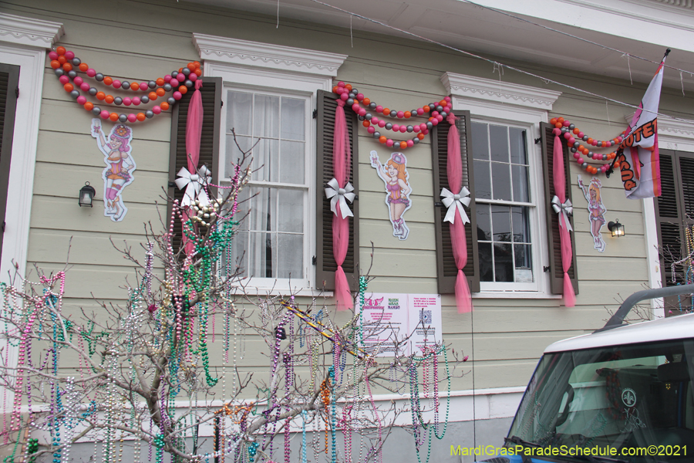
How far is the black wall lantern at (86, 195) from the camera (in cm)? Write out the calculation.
Opposite edges: (88, 181), (85, 206)
Physical size ≈ 22.4 cm
Size in the image = √((88 - 85)² + (206 - 181)²) = 25 px
Focal length ≈ 510 px
Depth = focal length · physical size / size in the image = 510 · 22.4 / 25 = 457.0 cm
